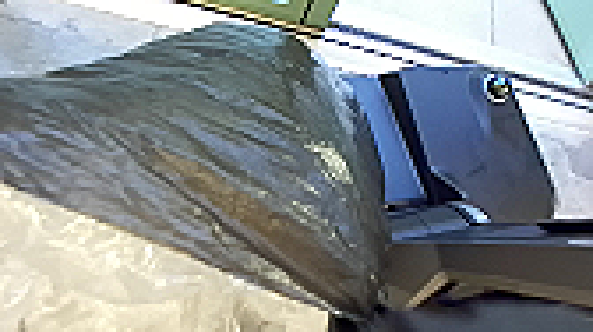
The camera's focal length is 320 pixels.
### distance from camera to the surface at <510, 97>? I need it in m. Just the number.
0.603

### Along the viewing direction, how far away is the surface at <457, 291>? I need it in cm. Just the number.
26.9

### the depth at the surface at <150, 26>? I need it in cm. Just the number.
78.3

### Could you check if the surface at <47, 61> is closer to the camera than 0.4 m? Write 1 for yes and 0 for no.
0

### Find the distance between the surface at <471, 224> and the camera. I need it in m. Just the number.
0.389

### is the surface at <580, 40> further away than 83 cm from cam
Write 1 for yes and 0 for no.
1

